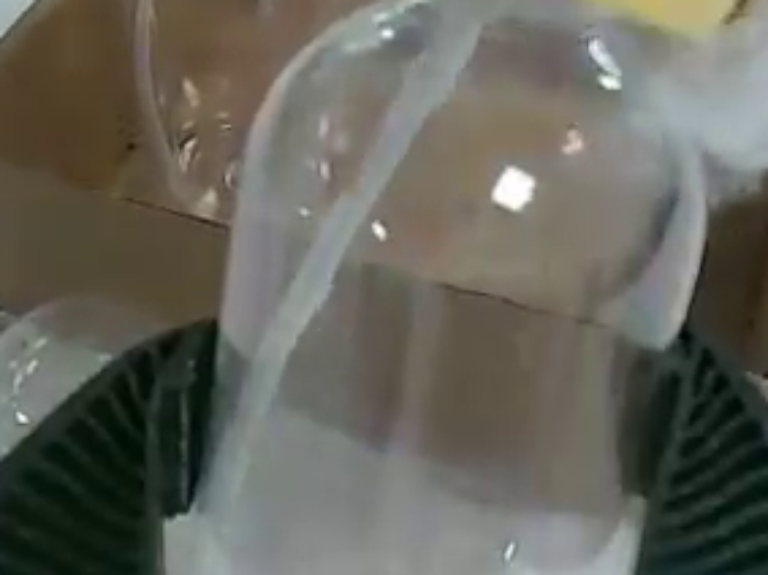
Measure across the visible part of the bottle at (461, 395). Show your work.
True size ~ 4.4 cm
Edges: (220, 355), (627, 423)
Size in pixels = sqrt((627 - 220)**2 + (423 - 355)**2) = 413 px
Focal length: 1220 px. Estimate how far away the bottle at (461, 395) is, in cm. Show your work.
Depth = focal length * true size / size in pixels = 1220 * 4.4 / 413 = 13.0 cm
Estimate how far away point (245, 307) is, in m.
0.13
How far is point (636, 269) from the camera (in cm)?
13.4
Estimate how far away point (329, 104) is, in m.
0.14
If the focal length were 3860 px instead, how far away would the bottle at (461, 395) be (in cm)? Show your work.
Depth = focal length * true size / size in pixels = 3860 * 4.4 / 413 = 41.1 cm
